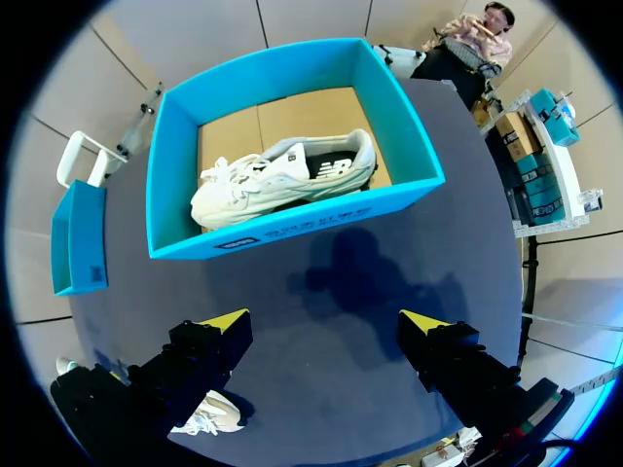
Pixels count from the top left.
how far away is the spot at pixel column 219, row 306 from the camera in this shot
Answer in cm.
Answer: Estimated at 31.9cm.
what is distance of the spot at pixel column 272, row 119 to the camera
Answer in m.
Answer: That's 0.346m.
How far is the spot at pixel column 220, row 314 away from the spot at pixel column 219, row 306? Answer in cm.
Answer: It comes to 1.5cm.
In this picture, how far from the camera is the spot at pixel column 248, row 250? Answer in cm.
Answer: 32.9cm, roughly.
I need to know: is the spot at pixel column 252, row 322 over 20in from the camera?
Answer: no
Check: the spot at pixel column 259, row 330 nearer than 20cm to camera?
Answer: no
